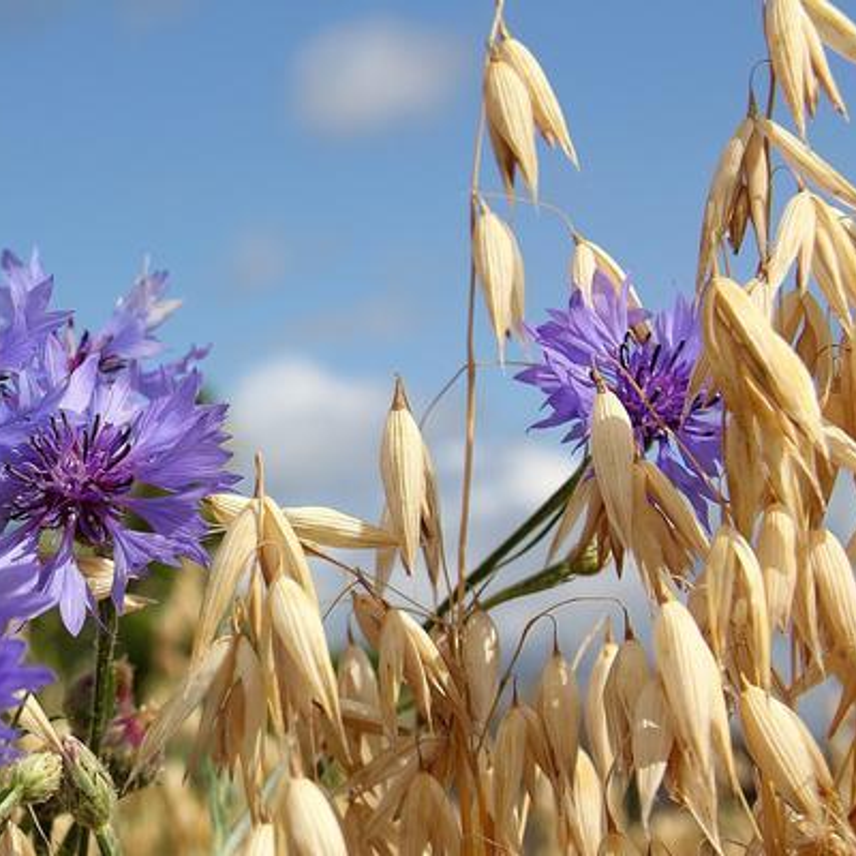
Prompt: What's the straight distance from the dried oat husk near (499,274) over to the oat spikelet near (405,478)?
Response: 3.2 centimeters

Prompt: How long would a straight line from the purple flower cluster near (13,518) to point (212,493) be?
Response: 2.8 centimeters

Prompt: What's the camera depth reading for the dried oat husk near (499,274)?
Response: 34.9 centimeters

